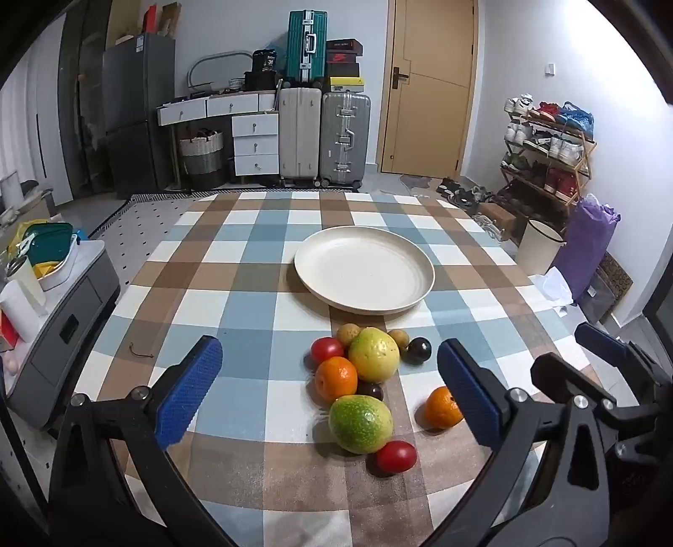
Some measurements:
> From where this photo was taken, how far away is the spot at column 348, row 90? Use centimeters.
It's 162 cm away.
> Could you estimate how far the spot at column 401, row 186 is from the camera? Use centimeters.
About 212 cm.
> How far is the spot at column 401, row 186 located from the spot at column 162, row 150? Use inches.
82 in
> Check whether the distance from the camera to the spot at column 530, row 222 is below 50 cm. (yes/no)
No.
